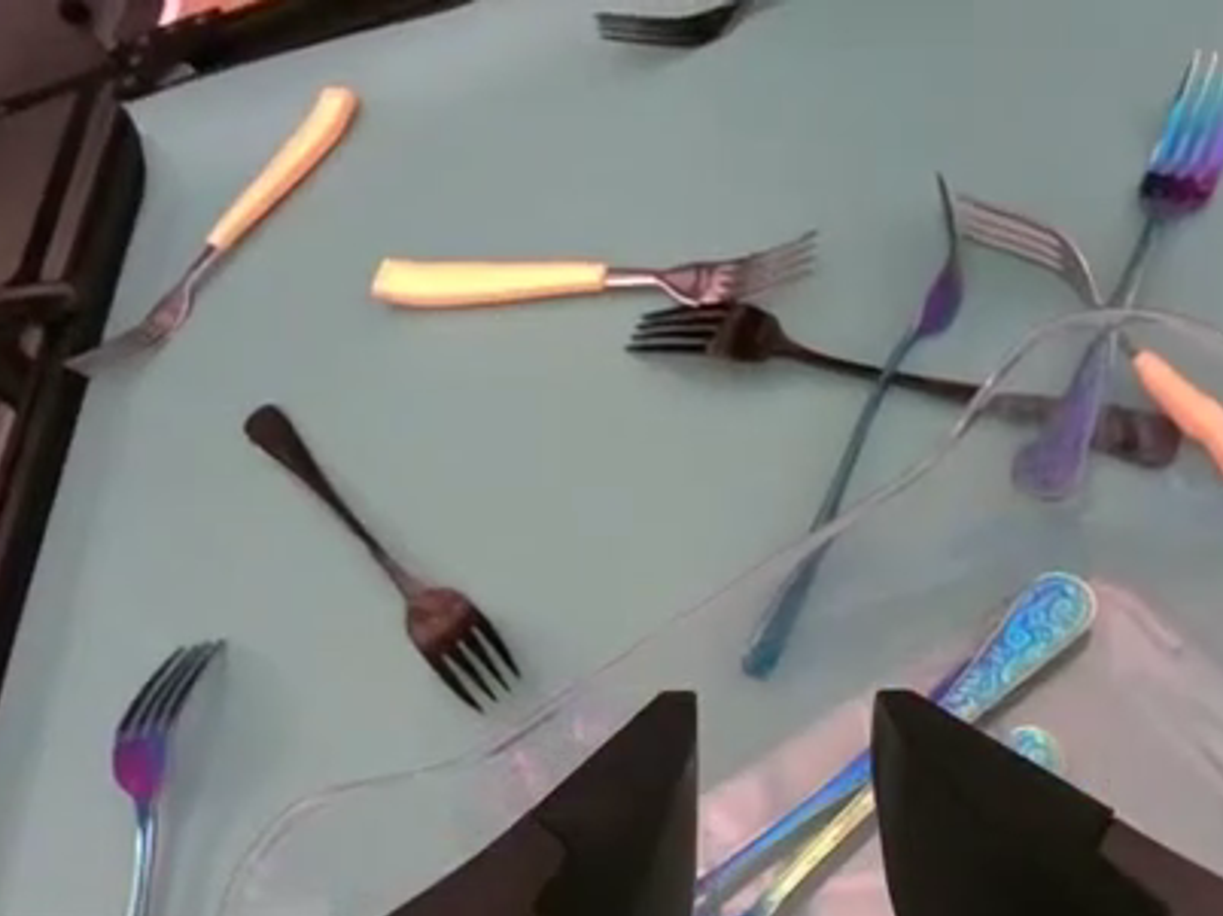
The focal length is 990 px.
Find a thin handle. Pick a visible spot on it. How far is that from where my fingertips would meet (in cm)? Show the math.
Where the fingertips would meet: at (781, 731), depth: about 11.0 cm
Thin handle: at (320, 132), depth: about 50.5 cm
Forward = object depth - fingertip depth = 50.5 - 11.0 = 39.5 cm
Right of the fingertips: about -20.1 cm
Down from the fingertips: about -23.9 cm
Total distance = sqrt(forward^2 + right^2 + down^2) = sqrt(39.5^2 + (-20.1)^2 + (-23.9)^2) = 50.4 cm
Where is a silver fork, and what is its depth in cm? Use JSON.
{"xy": [415, 284], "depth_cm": 43.0}
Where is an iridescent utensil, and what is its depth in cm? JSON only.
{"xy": [947, 284], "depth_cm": 36.5}
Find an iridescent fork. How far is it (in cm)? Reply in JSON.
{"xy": [1212, 95], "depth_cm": 36.6}
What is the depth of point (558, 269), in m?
0.413
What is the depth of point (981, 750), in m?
0.088
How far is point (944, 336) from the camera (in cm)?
35.5
